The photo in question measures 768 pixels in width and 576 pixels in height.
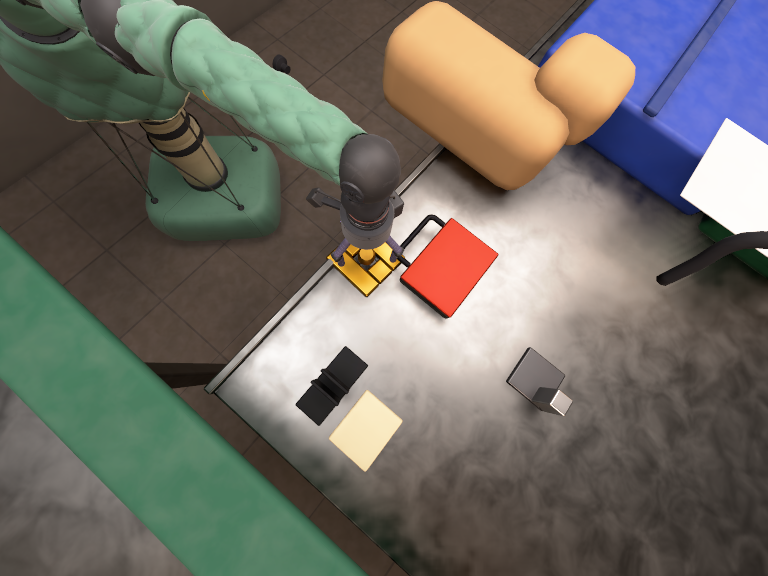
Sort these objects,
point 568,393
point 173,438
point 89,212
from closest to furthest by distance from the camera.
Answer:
1. point 173,438
2. point 568,393
3. point 89,212

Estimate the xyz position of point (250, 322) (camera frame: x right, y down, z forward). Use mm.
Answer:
(-597, 154, 1340)

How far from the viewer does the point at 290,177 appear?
1.54 m

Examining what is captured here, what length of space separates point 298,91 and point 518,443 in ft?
2.19

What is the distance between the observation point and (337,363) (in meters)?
0.57

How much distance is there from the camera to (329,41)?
1.79m

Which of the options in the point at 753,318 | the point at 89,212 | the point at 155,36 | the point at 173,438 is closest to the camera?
the point at 155,36

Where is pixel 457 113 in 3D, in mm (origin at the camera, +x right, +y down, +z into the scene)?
(147, -349, 599)

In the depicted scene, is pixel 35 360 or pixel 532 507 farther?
pixel 532 507

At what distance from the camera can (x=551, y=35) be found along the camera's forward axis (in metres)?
0.84

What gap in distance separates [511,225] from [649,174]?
1.212ft

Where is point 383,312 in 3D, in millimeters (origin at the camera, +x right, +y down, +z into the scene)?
(-1, 50, 615)

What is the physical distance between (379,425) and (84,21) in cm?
69.7

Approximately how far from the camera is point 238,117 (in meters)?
0.35

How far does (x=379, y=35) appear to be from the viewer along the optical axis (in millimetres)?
1835

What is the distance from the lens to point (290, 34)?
1773 millimetres

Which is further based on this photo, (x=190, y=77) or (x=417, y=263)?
(x=417, y=263)

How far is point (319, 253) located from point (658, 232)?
1.22m

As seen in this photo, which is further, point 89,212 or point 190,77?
point 89,212

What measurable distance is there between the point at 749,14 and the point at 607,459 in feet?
3.79

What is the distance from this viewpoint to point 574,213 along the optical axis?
2.356ft

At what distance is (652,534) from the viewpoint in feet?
1.83

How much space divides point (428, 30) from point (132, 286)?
1.50 metres
